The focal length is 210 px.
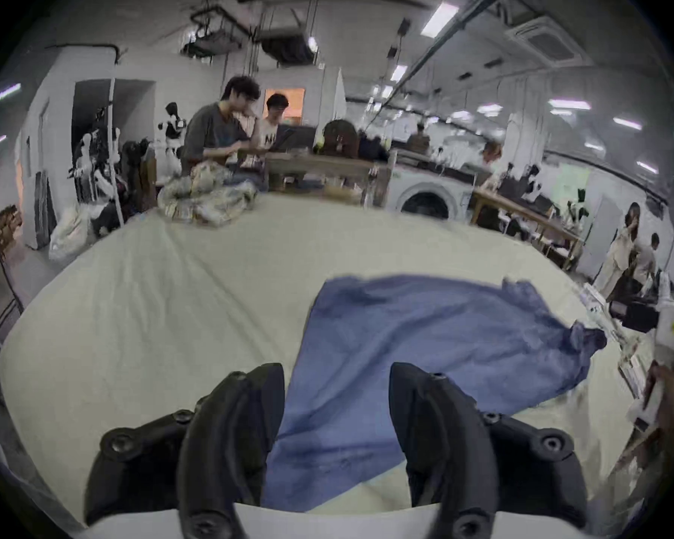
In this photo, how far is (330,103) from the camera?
4.58 metres

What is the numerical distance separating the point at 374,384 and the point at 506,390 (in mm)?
208

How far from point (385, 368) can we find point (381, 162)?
54.20 inches

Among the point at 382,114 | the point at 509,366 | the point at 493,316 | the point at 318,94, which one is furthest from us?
the point at 382,114

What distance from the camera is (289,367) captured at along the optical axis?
23.6cm

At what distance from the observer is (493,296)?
0.40 m

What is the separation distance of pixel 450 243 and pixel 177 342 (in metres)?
0.78

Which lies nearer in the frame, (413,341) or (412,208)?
(413,341)

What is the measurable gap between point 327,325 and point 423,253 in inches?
15.13

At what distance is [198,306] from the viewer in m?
0.28

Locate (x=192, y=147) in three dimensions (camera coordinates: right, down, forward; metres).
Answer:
(-0.878, -0.746, 0.969)

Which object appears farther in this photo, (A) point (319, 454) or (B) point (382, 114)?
(B) point (382, 114)

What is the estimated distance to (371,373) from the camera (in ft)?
0.79

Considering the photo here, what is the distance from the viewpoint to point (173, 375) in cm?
18.6

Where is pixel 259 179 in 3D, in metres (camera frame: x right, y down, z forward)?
(-0.489, -0.571, 1.229)

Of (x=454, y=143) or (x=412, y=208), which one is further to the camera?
(x=454, y=143)

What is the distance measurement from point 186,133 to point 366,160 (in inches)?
46.77

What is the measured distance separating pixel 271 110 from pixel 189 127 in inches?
35.27

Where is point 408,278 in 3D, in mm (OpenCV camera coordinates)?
(145, 19, 419)

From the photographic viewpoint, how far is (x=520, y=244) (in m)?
0.89

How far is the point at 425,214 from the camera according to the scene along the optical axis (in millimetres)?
1357

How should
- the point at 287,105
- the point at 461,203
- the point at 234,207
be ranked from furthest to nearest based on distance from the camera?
the point at 287,105 > the point at 461,203 > the point at 234,207

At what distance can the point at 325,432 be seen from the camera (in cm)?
17.5
